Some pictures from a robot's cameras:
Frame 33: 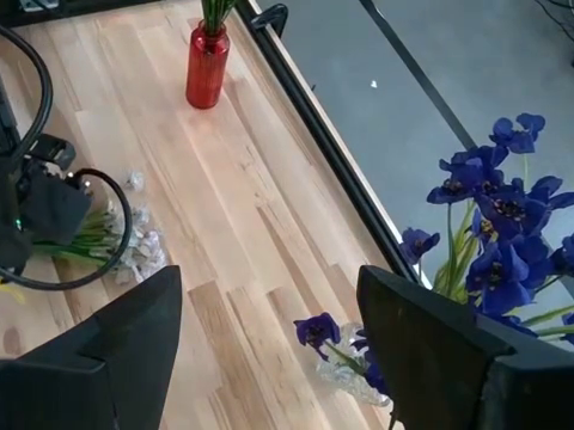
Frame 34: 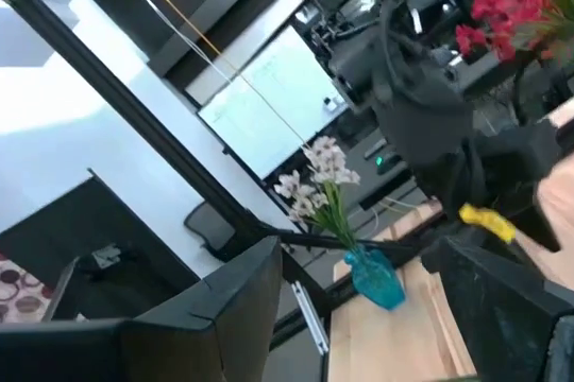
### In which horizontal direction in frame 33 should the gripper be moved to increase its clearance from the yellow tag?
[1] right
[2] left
1

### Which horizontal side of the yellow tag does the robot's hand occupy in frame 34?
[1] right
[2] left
2

